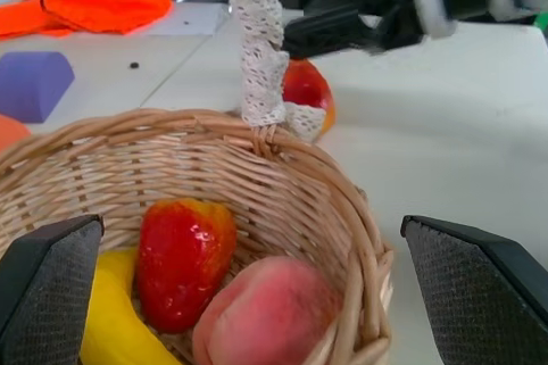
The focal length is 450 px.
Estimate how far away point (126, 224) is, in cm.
27.0
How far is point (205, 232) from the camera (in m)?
0.226
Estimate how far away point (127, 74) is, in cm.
52.3
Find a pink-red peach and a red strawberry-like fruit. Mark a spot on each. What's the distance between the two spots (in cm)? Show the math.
Pink-red peach: at (267, 326), depth ≈ 17.1 cm
Red strawberry-like fruit: at (180, 258), depth ≈ 22.4 cm
Difference in the image plane ≈ 4.2 cm
Depth difference = 22.4 - 17.1 = 5.3 cm
Distance = √(difference in the image plane² + depth difference²) = √(4.2² + 5.3²) = 6.8 cm
